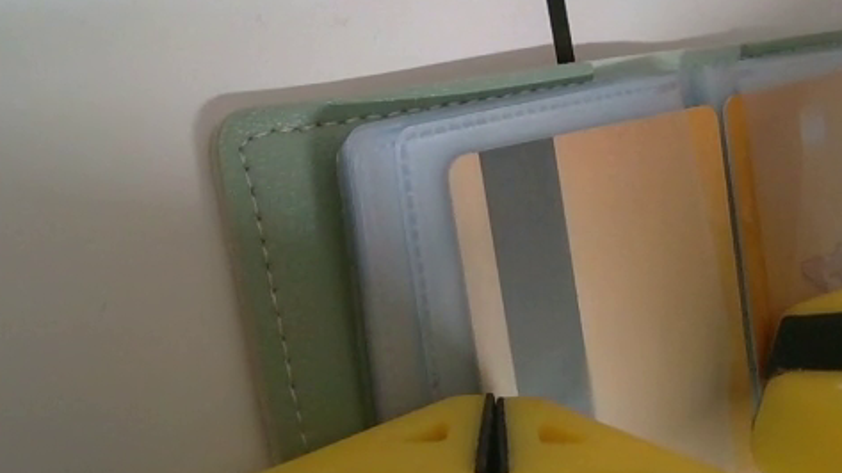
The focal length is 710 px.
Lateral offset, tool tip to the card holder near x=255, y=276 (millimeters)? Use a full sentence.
Lining my fingers up with the card holder near x=255, y=276 takes a sideways move of 29 millimeters left.
